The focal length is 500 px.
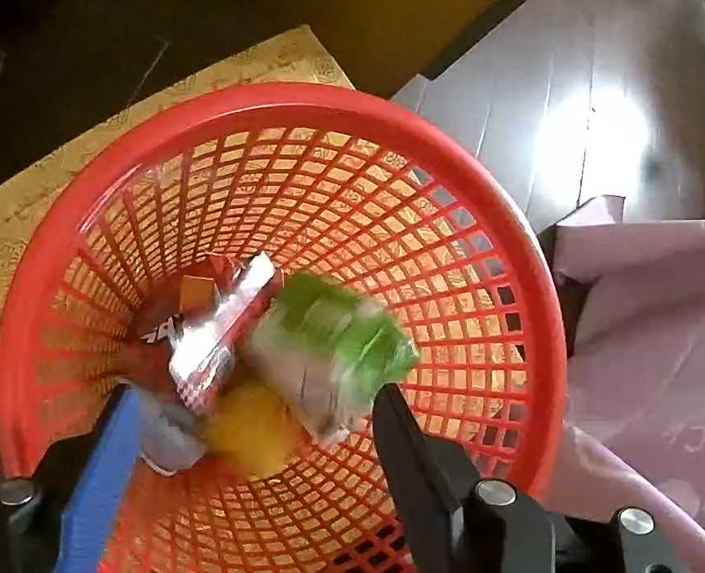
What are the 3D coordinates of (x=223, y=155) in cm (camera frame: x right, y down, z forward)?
(-5.1, -5.3, 19.4)

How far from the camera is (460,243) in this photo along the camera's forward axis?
9.23 inches

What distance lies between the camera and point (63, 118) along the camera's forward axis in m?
0.432

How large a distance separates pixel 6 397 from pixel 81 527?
0.079 m

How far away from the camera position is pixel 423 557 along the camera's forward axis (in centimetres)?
8.1

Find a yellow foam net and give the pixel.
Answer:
(250, 432)

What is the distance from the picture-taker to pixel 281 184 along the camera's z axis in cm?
22.1

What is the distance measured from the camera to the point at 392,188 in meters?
0.212

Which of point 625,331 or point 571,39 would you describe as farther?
point 571,39

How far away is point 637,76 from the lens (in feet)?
2.840

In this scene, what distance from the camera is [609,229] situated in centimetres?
61.0

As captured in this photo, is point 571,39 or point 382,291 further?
point 571,39

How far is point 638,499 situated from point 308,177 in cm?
27.8

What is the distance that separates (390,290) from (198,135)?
0.141 m

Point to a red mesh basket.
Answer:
(470, 219)

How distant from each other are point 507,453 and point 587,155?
0.686 m

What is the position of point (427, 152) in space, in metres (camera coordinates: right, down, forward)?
(0.030, -0.052, 0.191)

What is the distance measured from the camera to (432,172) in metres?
0.198

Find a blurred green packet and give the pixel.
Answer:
(331, 358)

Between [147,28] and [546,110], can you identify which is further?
[546,110]

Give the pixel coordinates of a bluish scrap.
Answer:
[168, 440]
